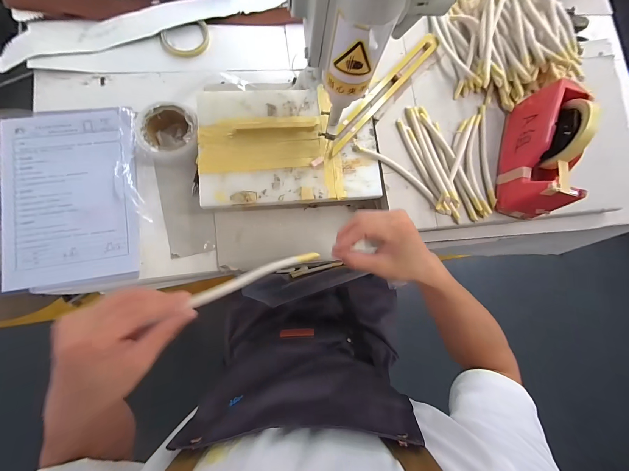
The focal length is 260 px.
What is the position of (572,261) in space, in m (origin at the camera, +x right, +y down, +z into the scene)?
(1.391, 0.140, 1.428)

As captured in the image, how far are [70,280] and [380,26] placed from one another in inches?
22.07

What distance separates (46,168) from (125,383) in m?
0.44

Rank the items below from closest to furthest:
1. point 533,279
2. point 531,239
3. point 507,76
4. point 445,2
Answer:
point 445,2 → point 507,76 → point 531,239 → point 533,279

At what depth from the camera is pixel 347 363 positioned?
40.8cm

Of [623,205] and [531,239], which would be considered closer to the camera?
[623,205]

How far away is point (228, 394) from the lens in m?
0.34

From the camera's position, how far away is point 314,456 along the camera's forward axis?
9.33 inches

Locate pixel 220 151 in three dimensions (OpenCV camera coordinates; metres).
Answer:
(-0.153, -0.137, 0.430)

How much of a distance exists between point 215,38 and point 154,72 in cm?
13.3

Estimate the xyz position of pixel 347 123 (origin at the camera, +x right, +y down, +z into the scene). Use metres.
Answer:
(0.056, -0.191, 0.449)

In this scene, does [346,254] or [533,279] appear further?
[533,279]

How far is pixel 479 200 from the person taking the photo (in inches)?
17.64

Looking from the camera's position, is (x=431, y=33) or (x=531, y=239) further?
(x=531, y=239)

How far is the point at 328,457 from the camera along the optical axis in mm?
237

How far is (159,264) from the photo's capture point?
1.476 feet

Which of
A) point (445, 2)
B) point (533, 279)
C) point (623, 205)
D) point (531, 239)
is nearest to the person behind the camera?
point (445, 2)

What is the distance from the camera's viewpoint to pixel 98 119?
47.5cm

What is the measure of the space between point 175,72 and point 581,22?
0.88m

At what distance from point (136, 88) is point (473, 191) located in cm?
63.5

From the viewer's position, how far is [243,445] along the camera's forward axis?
9.87 inches

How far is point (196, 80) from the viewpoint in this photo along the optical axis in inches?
19.88

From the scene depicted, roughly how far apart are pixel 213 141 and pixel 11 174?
1.125 feet
